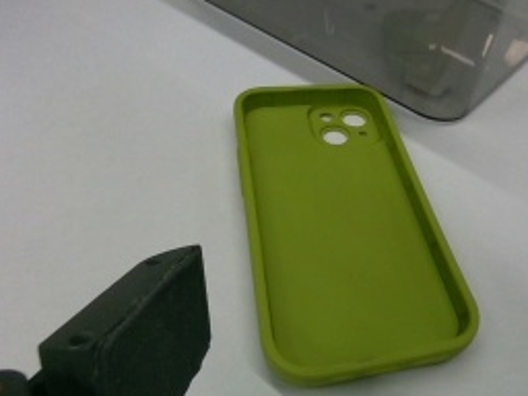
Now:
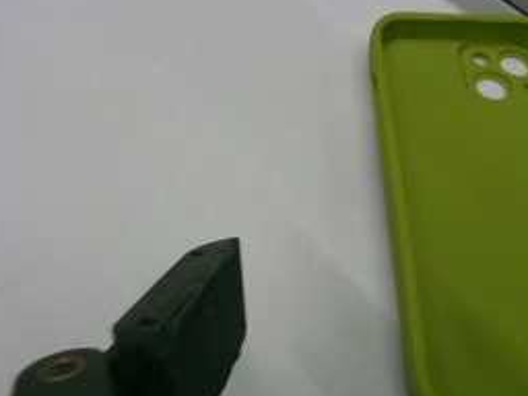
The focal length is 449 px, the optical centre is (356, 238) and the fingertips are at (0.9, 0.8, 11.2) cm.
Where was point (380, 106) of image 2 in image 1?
[240, 156]
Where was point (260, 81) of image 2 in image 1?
[145, 146]
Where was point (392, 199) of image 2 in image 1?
[249, 218]
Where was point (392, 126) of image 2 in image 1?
[249, 167]
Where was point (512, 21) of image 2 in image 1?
[348, 88]
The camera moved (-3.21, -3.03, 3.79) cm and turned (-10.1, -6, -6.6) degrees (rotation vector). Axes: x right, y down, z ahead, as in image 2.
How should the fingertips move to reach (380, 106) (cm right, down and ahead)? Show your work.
In image 1: (240, 156)
Lens distortion: small
Corrected for the turn = (240, 156) rotated by (10.1, 6, 6.6) degrees = (299, 63)
Shift in x = 299 − 380 = -81 px
Pixels from centre = 299 − 356 = -57 px
Depth = (focal length × move right − pixels from centre × move ahead) / shift = (449 × (-3.21) − (-57) × 3.79) / (-81) = (-1441.29 − (-216.03)) / (-81) = -1225.26 / (-81) = 15.1 cm
Right of the camera = (x − centre x) × depth / focal length = (380 − 356) × 15.1 / 449 = 0.8 cm
Down from the camera = (y − centre y) × depth / focal length = (106 − 238) × 15.1 / 449 = -4.4 cm
Offset = (right, down, depth) − fingertips = (0.8, -4.4, 15.1) − (0.9, 0.8, 11.2) = (-0.1, -5.2, 3.9) cm
Would the fingertips close on that exact spot? no
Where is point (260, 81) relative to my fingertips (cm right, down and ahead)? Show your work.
In image 1: (145, 146)
Lens distortion: small
Corrected for the turn = (145, 146) rotated by (10.1, 6, 6.6) degrees = (206, 44)
Shift in x = 206 − 260 = -54 px
Pixels from centre = 206 − 356 = -150 px
Depth = (focal length × move right − pixels from centre × move ahead) / shift = (449 × (-3.21) − (-150) × 3.79) / (-54) = (-1441.29 − (-568.5)) / (-54) = -872.79 / (-54) = 16.2 cm
Right of the camera = (x − centre x) × depth / focal length = (260 − 356) × 16.2 / 449 = -3.5 cm
Down from the camera = (y − centre y) × depth / focal length = (81 − 238) × 16.2 / 449 = -5.7 cm
Offset = (right, down, depth) − fingertips = (-3.5, -5.7, 16.2) − (0.9, 0.8, 11.2) = (-4.4, -6.5, 5.0) cm
Would the fingertips close on that exact spot? no
